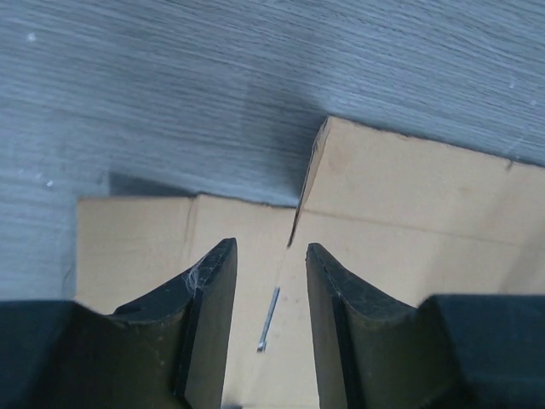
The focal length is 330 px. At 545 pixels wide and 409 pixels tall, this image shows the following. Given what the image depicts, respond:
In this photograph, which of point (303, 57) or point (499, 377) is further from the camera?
point (303, 57)

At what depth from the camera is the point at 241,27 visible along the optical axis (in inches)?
6.50

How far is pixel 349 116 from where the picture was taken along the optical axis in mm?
191

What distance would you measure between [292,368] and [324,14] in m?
0.25

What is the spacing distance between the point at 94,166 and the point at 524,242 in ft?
0.98

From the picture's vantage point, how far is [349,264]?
0.761 feet

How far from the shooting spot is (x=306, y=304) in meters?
0.24

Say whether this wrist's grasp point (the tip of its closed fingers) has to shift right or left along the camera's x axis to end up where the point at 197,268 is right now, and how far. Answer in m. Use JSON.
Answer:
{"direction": "left", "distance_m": 0.022}

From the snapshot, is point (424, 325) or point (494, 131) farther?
point (494, 131)

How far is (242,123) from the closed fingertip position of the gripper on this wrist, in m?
0.07

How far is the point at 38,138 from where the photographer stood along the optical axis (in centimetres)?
17.2

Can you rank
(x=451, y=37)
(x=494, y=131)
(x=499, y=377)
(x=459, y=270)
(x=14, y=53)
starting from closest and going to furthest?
(x=499, y=377), (x=14, y=53), (x=451, y=37), (x=494, y=131), (x=459, y=270)

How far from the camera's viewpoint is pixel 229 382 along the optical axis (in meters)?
0.26

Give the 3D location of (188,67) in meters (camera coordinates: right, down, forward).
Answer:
(-0.043, -0.070, 0.169)

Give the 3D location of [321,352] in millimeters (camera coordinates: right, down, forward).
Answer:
(15, 44, 100)

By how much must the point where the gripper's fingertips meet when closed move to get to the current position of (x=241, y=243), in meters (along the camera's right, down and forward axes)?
(-0.018, 0.007, 0.064)

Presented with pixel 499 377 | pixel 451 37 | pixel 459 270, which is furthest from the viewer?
pixel 459 270

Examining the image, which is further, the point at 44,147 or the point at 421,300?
the point at 421,300

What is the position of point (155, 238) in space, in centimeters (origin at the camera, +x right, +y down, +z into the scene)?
(-7.2, 2.0, 20.3)

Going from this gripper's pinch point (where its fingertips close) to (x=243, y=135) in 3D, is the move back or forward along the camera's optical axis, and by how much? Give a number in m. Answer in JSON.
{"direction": "forward", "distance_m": 0.037}

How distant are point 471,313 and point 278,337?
232 mm

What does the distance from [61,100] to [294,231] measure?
0.484ft

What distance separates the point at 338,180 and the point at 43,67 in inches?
6.56

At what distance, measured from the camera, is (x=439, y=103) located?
19.6 cm

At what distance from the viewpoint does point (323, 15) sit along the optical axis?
0.552 ft

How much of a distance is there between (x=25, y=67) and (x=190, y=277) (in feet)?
0.47

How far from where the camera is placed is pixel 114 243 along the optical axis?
201mm
